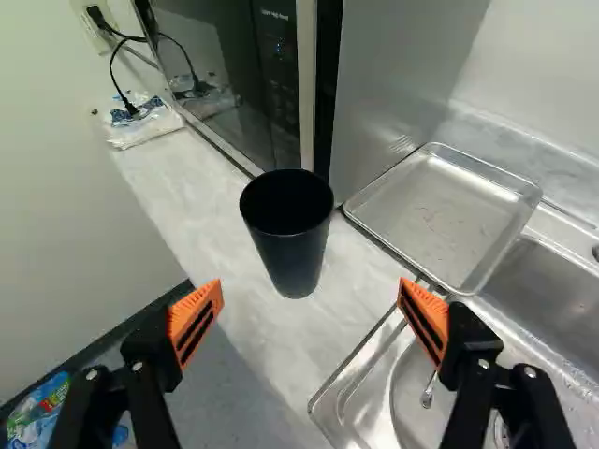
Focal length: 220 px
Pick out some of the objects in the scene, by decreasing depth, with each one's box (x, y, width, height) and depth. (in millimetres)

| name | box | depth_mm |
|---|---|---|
| clear plastic bag | [104, 93, 80, 57] | 569 |
| white power outlet | [70, 0, 48, 55] | 490 |
| black power cord | [86, 5, 116, 111] | 458 |
| stainless steel sink | [309, 206, 290, 243] | 411 |
| metal baking tray | [343, 143, 199, 153] | 411 |
| black cup | [240, 169, 94, 129] | 271 |
| black microwave | [134, 0, 209, 179] | 256 |

